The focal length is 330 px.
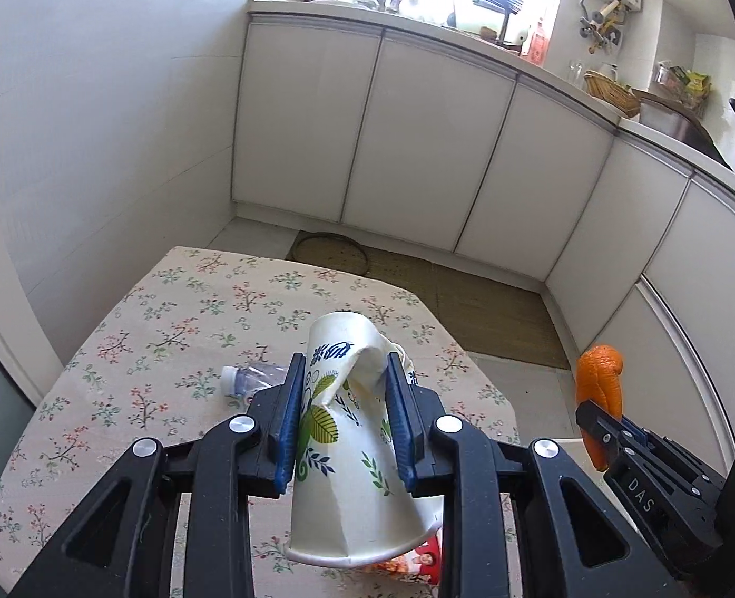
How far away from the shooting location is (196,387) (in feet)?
1.107

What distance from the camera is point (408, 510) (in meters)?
0.083

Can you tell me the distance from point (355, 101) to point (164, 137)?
1.742ft

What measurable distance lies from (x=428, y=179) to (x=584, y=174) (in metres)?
0.548

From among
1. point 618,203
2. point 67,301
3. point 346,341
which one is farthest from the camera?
point 618,203

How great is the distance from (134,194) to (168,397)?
45.9 cm

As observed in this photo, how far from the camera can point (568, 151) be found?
80.9cm

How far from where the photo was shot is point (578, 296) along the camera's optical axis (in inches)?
35.65

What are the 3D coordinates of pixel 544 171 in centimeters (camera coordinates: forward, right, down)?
(86.7, 56.7, -39.3)

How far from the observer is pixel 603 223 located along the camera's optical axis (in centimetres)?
81.4

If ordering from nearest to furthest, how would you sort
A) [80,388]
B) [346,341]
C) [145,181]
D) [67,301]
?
1. [346,341]
2. [80,388]
3. [67,301]
4. [145,181]

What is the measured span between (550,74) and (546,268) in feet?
2.277

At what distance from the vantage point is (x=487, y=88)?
2.416ft

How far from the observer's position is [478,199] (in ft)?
3.153

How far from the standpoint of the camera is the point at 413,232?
106.4cm

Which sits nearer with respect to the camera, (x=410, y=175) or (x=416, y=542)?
(x=416, y=542)

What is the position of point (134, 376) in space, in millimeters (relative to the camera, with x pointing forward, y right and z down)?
(316, -282, 100)

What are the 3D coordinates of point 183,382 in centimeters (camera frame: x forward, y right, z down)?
(33.6, -21.8, 10.3)

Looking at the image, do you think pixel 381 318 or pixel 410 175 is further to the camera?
pixel 410 175

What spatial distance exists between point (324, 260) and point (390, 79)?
594 millimetres

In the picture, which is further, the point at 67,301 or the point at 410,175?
the point at 410,175

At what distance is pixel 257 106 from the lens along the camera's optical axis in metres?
0.821

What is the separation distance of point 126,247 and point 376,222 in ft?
2.493
